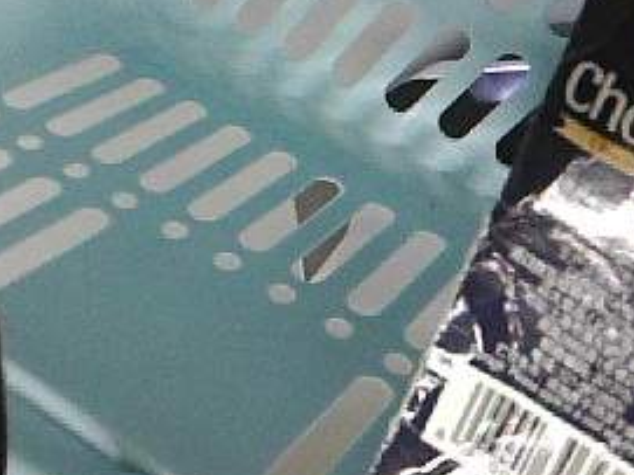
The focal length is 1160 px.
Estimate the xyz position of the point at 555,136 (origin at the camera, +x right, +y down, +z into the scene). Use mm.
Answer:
(31, -13, 150)

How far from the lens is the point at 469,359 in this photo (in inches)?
6.73

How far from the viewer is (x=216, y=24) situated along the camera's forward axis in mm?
360

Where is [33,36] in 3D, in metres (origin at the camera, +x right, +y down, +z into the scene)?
(-0.086, -0.061, 0.349)

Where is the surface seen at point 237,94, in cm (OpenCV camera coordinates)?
(-2.5, -4.5, 36.1)

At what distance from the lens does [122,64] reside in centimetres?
36.1

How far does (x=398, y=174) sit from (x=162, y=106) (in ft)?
0.244

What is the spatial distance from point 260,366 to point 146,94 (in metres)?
0.117

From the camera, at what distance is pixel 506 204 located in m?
0.159

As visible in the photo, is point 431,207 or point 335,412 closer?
point 335,412

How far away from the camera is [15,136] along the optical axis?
12.44 inches

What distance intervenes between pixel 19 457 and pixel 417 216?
141 millimetres

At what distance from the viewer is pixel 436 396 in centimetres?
17.5

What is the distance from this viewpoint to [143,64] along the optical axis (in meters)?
0.364

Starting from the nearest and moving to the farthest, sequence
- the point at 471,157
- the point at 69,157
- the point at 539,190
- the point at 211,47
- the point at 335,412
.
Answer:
the point at 539,190, the point at 335,412, the point at 69,157, the point at 471,157, the point at 211,47

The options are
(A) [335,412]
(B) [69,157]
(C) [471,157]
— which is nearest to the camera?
(A) [335,412]

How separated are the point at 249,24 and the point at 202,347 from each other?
0.126 metres

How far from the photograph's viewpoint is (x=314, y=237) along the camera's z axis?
31.4 cm

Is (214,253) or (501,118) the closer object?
(214,253)

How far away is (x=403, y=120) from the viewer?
1.126 feet

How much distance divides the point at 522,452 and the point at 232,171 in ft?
0.573

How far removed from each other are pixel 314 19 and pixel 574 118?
20.6 cm

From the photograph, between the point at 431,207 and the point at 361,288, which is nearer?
the point at 361,288
